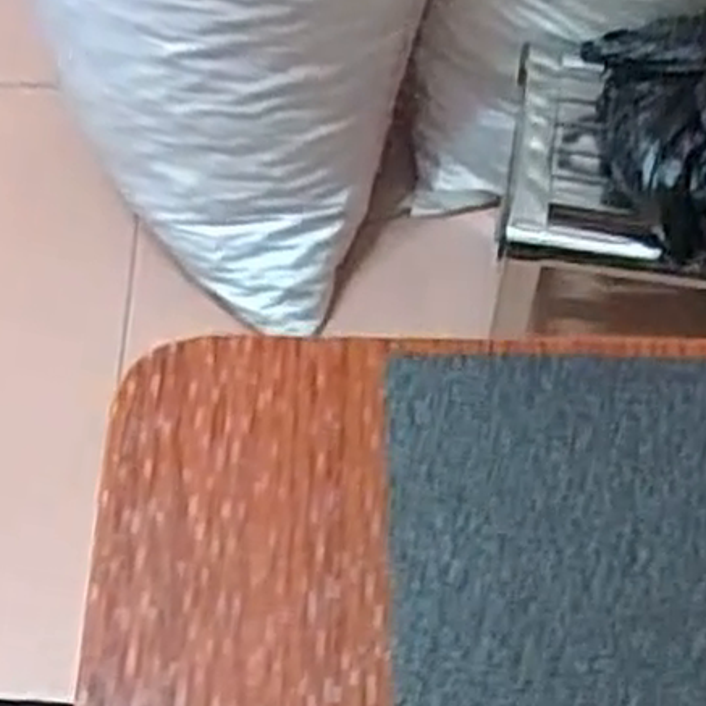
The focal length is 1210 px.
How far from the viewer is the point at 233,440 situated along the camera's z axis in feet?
1.096

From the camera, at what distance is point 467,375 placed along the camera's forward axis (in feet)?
1.096

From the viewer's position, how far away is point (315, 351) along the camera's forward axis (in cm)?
34.7

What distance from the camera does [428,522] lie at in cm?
30.8

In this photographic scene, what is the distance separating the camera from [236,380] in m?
0.344

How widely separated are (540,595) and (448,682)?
0.032 meters

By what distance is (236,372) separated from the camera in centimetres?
34.5

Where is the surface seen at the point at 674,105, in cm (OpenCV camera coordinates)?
(21.0, -16.1, 78.9)

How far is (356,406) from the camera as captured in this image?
13.41 inches

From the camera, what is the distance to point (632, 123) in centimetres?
80.2

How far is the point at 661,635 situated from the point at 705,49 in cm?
58.7

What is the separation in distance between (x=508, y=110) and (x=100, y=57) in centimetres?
33.2

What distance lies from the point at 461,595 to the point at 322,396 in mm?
75

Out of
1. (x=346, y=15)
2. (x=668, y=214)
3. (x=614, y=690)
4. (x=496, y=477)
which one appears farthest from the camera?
(x=346, y=15)

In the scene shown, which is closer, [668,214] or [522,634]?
[522,634]

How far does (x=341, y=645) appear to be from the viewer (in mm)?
298

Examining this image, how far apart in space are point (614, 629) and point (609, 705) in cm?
1.9

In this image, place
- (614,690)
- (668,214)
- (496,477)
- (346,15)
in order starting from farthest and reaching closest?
(346,15) > (668,214) > (496,477) > (614,690)

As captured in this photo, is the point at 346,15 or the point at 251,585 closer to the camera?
the point at 251,585

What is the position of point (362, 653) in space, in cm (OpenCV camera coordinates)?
(0.2, 7.5, 29.7)

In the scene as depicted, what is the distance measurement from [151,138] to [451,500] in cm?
65.3

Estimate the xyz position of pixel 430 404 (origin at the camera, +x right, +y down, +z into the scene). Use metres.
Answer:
(0.021, 0.014, 0.329)

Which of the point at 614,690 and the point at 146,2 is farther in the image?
the point at 146,2
